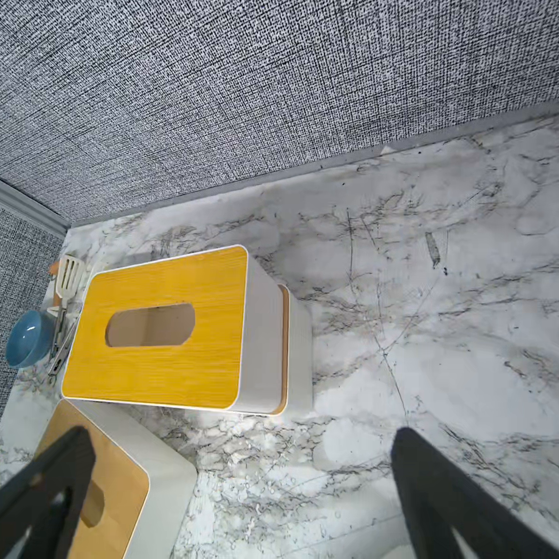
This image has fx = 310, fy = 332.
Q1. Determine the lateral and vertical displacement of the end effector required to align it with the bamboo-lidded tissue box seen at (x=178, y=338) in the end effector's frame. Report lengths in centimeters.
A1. Left 6.2 cm; down 9.1 cm.

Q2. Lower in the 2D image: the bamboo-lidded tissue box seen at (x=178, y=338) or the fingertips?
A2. The fingertips.

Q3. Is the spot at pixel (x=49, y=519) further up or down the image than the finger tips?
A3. Down.

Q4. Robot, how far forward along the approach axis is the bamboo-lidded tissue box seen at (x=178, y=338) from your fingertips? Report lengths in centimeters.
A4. About 16.7 cm.

